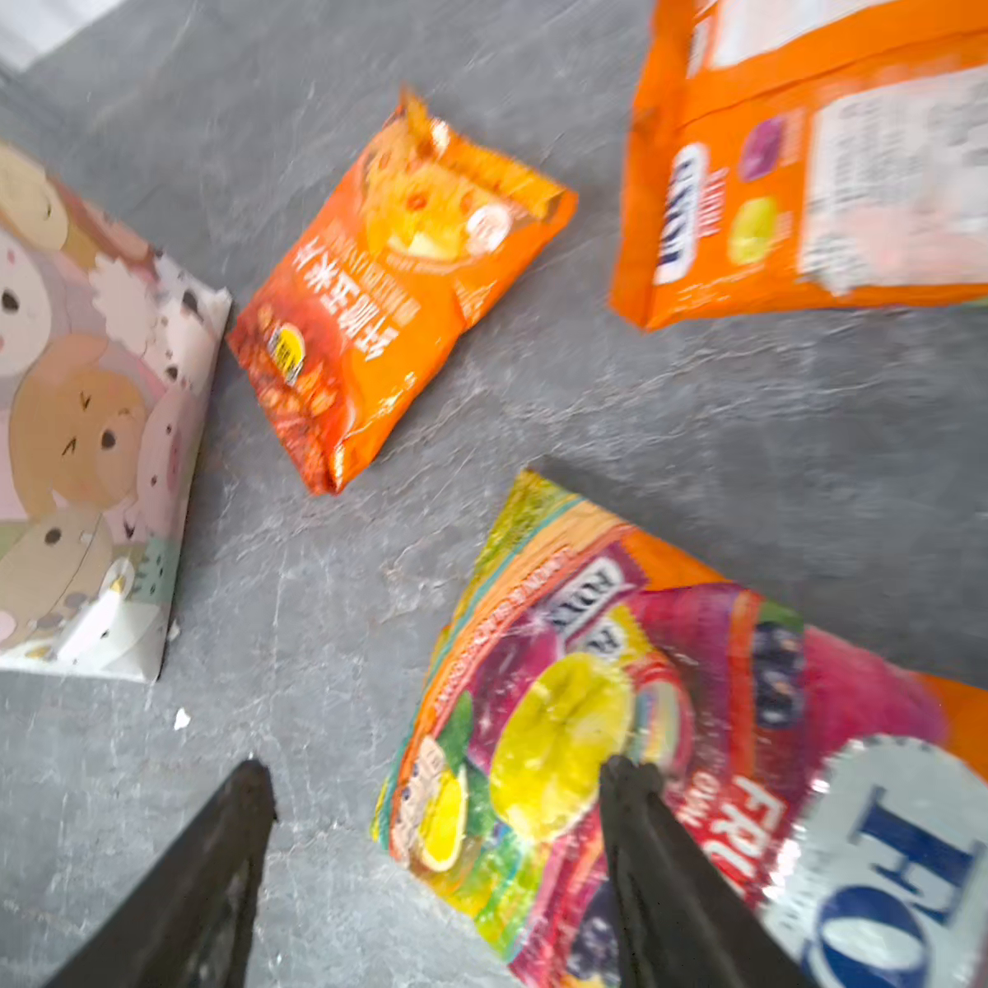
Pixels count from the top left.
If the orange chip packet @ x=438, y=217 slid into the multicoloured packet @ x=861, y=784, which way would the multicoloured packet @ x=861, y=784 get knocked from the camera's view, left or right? right
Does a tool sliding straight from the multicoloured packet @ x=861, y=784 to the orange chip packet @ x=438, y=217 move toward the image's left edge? yes
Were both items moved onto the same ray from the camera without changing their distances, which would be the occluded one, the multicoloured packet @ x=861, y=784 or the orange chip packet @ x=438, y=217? the orange chip packet
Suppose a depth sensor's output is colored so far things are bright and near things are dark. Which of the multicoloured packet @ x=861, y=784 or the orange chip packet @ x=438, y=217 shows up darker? the multicoloured packet
